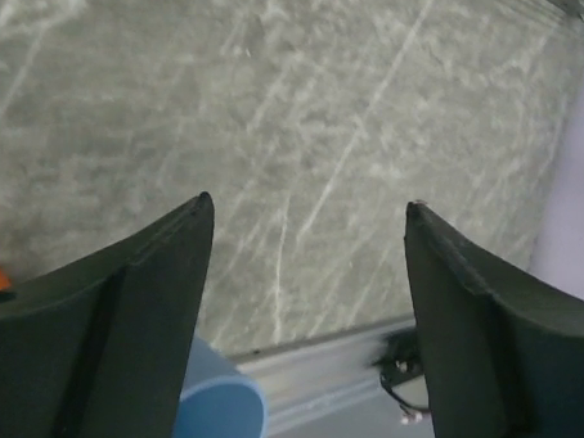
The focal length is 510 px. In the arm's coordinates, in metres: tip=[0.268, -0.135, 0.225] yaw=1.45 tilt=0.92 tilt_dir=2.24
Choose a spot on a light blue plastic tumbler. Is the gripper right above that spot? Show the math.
Light blue plastic tumbler: at (223, 410)
Where the gripper would land: (79, 105)
Offset right in the picture ~ 0.033 m
Offset up in the picture ~ -0.179 m
Picture right, in the arm's axes = (cos(yaw), sin(yaw)) = (cos(1.45), sin(1.45)) = (0.121, 0.993)
Picture up, in the arm's axes = (-sin(yaw), cos(yaw)) = (-0.993, 0.121)
Move = offset right * picture right + offset up * picture up = 0.033 * (0.121, 0.993) + (-0.179) * (-0.993, 0.121) = (0.182, 0.011) m
New position = tip + move = (0.268, -0.135) + (0.182, 0.011) = (0.450, -0.124) m
Length of the move = sqrt(0.182**2 + 0.011**2) = 0.182 m
Lined up (within 0.02 m)? 0.182 >= 0.02, so no
